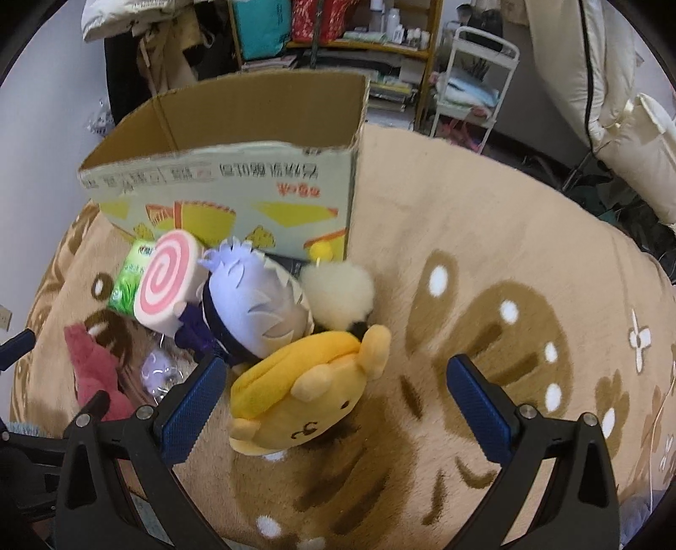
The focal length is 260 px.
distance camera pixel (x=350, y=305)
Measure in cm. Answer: roughly 15.8 centimetres
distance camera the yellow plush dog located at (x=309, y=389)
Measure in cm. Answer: roughly 10.6 centimetres
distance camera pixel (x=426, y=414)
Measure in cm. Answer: roughly 16.6 centimetres
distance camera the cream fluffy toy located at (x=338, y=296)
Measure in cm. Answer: roughly 15.8 centimetres
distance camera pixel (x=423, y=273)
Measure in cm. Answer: roughly 21.3 centimetres
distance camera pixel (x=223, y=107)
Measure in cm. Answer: roughly 21.2 centimetres
